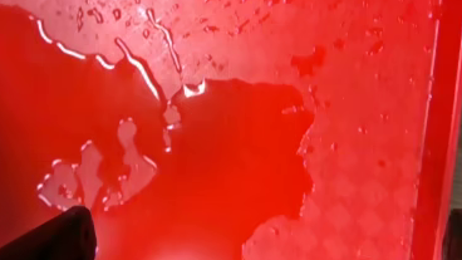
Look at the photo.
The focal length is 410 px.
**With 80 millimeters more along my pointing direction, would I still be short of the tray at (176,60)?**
Yes

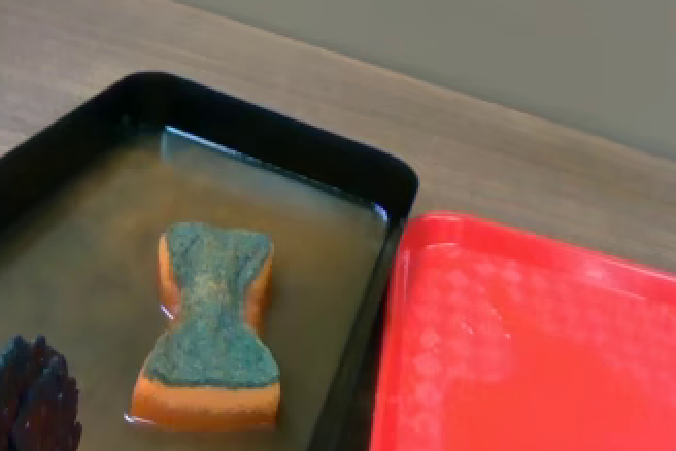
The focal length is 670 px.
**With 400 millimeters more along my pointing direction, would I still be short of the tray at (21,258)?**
No

